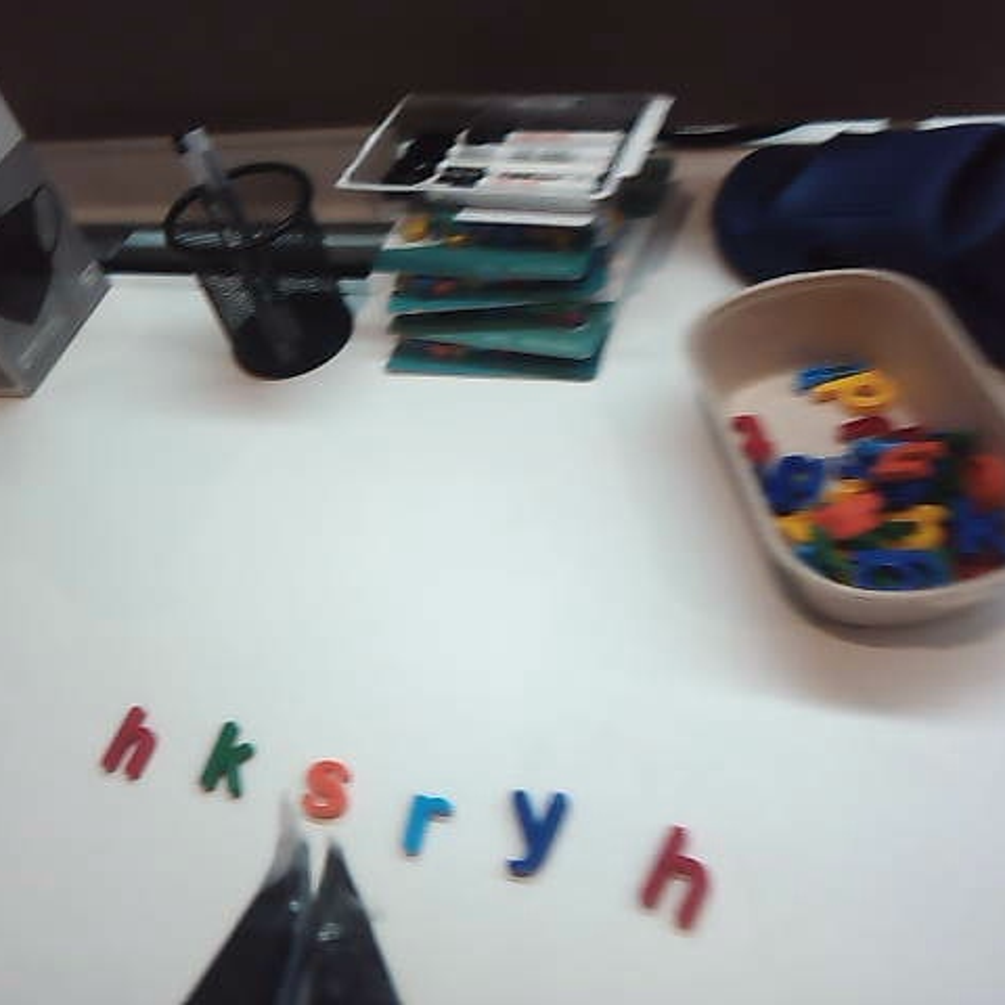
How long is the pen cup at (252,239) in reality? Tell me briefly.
Roughly 119 millimetres at its longest.
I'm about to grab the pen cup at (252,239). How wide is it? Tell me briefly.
Looks like 75 millimetres.
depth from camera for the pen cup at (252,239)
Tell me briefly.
That's 534 millimetres.
